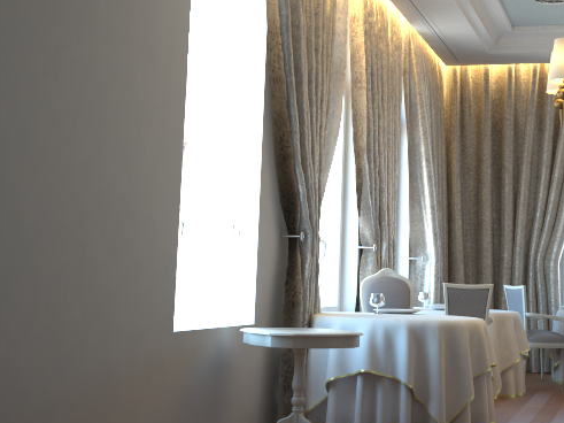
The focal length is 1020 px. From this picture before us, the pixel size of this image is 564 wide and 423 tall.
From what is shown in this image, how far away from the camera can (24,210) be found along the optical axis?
4.82m

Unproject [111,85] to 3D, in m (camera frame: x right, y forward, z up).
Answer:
(-0.91, 5.54, 0.68)

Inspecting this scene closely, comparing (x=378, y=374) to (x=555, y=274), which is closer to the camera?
(x=378, y=374)

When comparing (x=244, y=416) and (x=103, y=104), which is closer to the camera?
(x=103, y=104)

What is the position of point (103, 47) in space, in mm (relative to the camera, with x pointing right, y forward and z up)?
(-943, 5453, 871)

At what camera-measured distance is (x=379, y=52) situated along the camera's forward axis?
34.1ft

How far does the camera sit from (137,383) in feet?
19.4

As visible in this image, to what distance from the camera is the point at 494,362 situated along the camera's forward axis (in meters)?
8.10

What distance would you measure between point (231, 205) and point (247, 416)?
5.07 feet

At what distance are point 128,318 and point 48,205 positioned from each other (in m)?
1.03

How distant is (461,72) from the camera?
1381cm

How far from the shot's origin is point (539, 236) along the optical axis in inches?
517

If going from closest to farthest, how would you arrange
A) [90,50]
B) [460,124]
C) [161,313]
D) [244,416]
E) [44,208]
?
1. [44,208]
2. [90,50]
3. [161,313]
4. [244,416]
5. [460,124]

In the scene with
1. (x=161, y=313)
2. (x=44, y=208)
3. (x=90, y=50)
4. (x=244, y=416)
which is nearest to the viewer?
(x=44, y=208)

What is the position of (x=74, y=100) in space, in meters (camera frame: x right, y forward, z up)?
(-1.04, 5.19, 0.56)

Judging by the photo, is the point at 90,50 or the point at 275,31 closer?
the point at 90,50

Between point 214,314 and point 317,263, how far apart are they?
985 mm

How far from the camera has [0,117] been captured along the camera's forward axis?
4.62 metres

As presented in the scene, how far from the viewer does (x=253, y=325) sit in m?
7.60

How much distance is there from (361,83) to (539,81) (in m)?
4.56

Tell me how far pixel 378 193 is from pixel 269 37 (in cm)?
303

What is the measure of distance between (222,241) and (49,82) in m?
2.97

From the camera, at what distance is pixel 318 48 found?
8433mm
